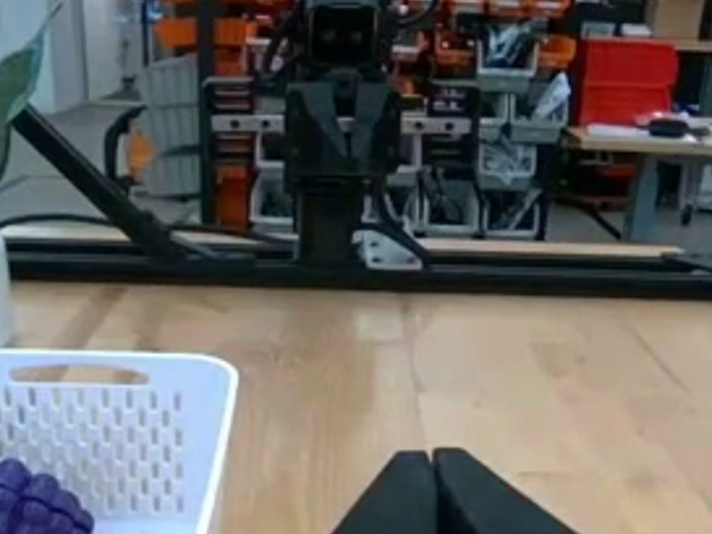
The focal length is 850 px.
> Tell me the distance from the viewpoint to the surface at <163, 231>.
about 0.728 m
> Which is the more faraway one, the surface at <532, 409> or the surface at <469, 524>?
the surface at <532, 409>
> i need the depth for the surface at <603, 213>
about 3.364 m
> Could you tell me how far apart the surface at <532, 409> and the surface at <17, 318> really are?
about 0.379 m
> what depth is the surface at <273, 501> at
about 0.411 m
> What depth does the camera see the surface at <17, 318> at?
about 0.627 m
